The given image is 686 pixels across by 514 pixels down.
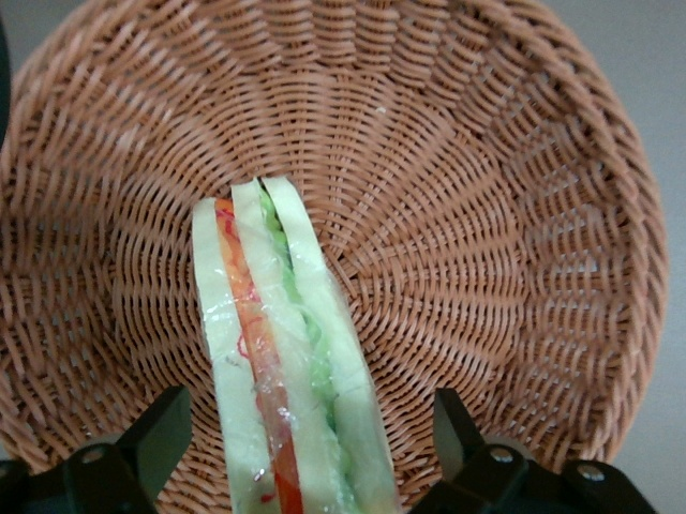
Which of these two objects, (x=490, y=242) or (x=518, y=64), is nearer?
(x=518, y=64)

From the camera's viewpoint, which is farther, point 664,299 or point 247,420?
point 664,299

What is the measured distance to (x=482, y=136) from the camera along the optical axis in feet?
0.664

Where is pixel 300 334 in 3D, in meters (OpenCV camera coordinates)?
(-0.016, 0.025, 0.143)

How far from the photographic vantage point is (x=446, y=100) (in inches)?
7.88

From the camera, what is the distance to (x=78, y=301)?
0.674 ft

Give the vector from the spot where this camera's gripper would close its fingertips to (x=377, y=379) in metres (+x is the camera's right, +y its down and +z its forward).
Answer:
(0.029, 0.009, 0.055)

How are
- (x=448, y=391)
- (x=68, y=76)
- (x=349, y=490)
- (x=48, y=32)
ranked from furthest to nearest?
(x=48, y=32) → (x=68, y=76) → (x=448, y=391) → (x=349, y=490)

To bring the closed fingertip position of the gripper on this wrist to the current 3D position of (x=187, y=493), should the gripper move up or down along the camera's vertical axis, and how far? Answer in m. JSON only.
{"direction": "down", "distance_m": 0.063}

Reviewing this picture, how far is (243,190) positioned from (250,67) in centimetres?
6.4

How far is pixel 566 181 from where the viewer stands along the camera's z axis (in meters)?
0.186

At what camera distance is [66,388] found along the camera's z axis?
19.5 cm

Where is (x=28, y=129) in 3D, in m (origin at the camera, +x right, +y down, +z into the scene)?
(-0.128, -0.054, 0.167)

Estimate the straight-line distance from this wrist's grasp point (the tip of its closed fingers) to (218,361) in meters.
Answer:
0.043

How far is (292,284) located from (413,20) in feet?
0.405

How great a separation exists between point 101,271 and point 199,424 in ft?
0.312

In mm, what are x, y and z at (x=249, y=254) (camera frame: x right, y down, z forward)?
(-38, -3, 163)

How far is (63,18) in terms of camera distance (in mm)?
211

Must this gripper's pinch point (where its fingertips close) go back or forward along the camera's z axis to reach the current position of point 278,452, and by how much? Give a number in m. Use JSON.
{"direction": "back", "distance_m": 0.040}

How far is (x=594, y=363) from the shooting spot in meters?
0.184

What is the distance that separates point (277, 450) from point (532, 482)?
7.0cm

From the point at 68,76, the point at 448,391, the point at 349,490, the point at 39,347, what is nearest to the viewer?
the point at 349,490

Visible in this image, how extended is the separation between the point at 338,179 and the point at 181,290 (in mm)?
98

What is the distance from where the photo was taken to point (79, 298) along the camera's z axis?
0.206 metres

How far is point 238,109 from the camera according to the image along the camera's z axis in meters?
0.202

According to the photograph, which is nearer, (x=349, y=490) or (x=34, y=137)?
(x=349, y=490)
